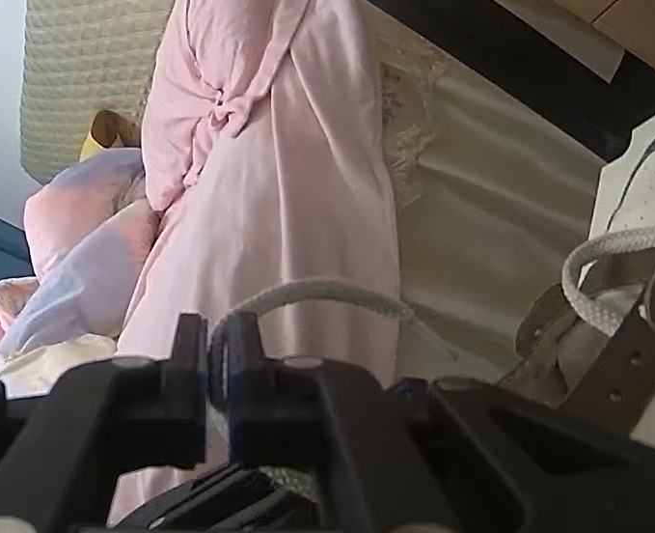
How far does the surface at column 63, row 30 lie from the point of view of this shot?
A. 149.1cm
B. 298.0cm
A
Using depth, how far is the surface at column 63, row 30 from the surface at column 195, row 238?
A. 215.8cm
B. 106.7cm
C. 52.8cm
B
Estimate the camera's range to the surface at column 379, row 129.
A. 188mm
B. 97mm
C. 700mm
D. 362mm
C
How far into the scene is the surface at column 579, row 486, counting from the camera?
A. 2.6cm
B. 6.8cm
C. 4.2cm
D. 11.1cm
B
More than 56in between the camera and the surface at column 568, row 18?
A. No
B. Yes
A
